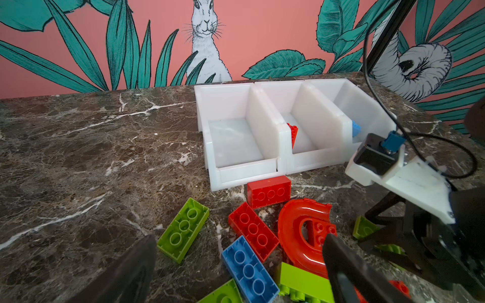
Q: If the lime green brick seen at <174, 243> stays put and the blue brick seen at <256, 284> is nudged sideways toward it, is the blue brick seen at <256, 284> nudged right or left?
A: left
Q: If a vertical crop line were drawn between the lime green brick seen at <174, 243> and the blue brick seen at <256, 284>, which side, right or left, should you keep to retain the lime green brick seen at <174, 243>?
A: left
